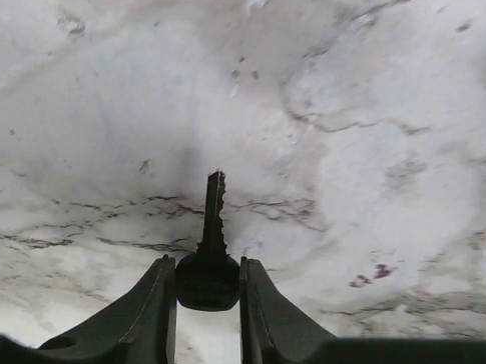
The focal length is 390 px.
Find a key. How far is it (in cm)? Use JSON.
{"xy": [207, 274], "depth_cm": 15.1}
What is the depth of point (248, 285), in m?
0.113
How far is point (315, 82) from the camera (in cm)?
12.9
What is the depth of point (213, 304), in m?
0.154
